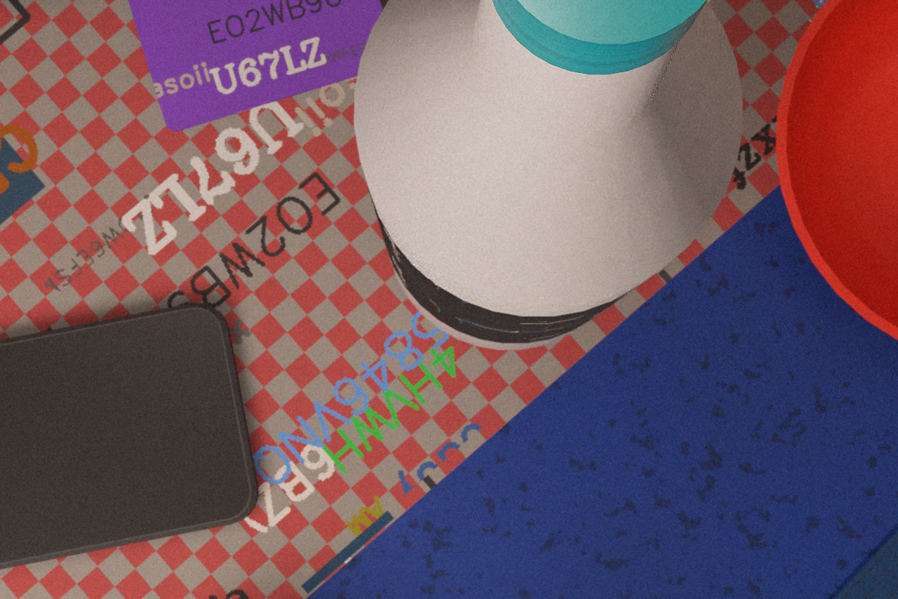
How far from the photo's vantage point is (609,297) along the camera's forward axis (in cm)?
32.4

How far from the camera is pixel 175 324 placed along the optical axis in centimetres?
48.5

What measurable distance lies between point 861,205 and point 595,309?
0.167m

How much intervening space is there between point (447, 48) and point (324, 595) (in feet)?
0.846

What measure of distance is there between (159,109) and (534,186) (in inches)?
10.00

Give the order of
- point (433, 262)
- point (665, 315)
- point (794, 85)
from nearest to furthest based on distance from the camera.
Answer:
point (433, 262) → point (794, 85) → point (665, 315)

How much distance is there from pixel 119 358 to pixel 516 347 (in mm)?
120

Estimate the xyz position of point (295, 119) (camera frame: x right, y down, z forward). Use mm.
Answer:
(-48, -56, 499)

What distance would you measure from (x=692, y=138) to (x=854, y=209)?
0.737ft

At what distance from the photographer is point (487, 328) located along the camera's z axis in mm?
402

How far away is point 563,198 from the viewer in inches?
10.78

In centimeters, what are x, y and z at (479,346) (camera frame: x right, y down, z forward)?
(0.9, 1.5, 49.3)

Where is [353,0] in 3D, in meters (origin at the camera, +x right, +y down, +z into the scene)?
(-0.030, -0.094, 0.501)

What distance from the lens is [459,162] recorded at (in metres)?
0.277

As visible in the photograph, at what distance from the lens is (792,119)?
47.1 cm

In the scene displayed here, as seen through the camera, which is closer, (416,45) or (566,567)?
(416,45)

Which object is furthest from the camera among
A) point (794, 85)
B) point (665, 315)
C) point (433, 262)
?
point (665, 315)

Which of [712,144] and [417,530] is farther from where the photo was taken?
[417,530]

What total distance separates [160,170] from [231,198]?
0.078 feet

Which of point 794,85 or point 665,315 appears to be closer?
point 794,85

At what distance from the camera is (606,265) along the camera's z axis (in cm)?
29.7

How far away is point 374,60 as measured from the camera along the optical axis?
303mm

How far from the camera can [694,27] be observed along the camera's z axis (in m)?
0.285
